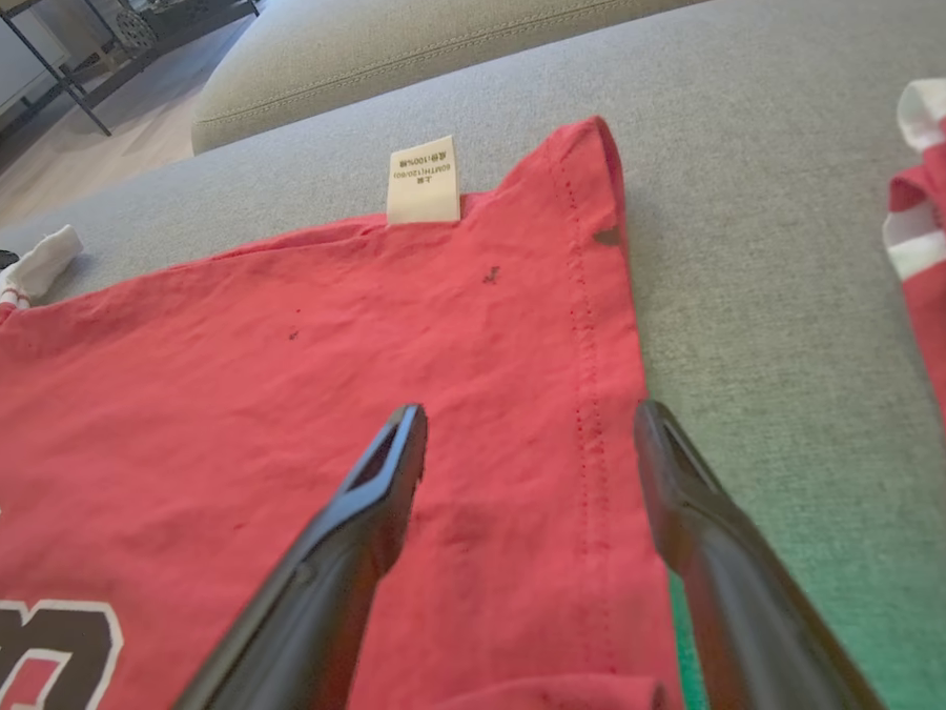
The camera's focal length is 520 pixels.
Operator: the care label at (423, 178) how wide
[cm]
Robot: 2.7cm
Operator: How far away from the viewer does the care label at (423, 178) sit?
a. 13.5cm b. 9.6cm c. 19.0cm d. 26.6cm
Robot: c
